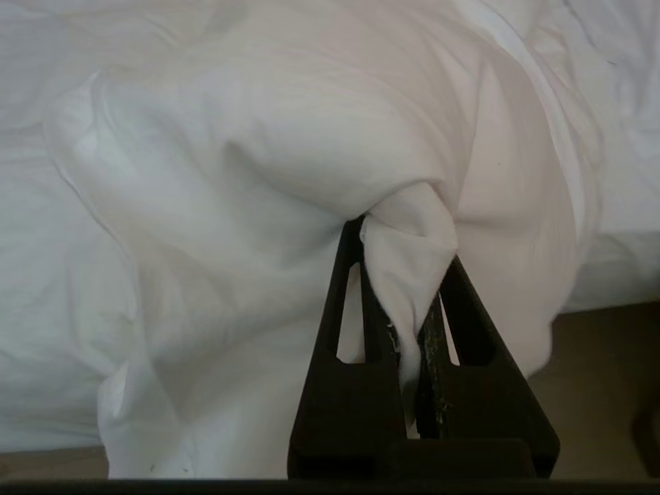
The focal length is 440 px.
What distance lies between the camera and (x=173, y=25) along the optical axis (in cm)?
60.7

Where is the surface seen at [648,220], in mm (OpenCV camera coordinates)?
(395, -34, 517)

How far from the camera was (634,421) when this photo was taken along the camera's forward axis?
898mm

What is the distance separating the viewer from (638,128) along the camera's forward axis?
0.544 m

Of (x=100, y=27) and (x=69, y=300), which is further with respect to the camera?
(x=100, y=27)

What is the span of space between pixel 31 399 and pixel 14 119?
0.319 meters

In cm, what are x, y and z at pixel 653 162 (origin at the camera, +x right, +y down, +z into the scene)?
(40.9, -10.8, 52.7)

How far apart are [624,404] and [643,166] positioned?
0.641 meters

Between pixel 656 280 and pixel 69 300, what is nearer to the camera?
pixel 69 300

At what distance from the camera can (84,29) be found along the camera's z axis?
2.067ft

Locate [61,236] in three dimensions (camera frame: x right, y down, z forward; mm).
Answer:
(-258, -11, 444)

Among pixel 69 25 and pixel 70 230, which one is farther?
pixel 69 25

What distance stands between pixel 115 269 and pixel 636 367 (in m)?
1.052

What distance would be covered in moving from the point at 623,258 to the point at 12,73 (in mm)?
824

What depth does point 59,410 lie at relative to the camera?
17.28 inches

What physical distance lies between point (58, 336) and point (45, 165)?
0.173 meters

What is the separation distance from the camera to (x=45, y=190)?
45.5cm

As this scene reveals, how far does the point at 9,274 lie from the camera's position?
0.439m

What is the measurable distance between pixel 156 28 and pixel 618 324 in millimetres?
1081

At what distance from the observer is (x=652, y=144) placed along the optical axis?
531 millimetres

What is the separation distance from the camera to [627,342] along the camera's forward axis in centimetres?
95.8
